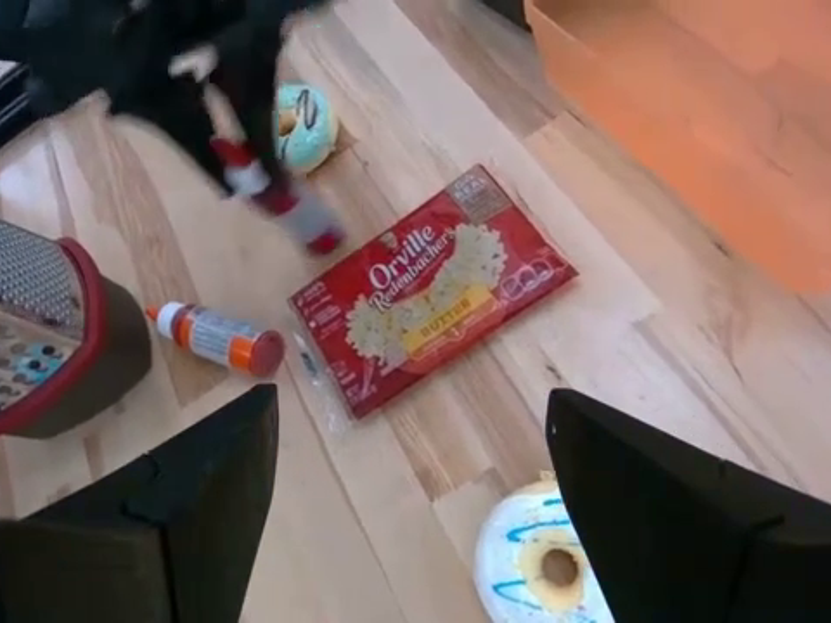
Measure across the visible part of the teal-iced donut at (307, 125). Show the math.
True size: about 7.3 cm
Edge pixels: (308, 83), (308, 173)
Apparent size = 173 - 83 = 90 px
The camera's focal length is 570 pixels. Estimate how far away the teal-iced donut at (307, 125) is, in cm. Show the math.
Distance from the camera = focal length * true size / apparent size = 570 * 7.3 / 90 = 46.2 cm
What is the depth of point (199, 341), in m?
0.39
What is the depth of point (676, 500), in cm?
6.9
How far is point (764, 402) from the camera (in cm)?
29.1
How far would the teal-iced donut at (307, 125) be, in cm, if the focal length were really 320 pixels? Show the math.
Distance from the camera = focal length * true size / apparent size = 320 * 7.3 / 90 = 26.0 cm
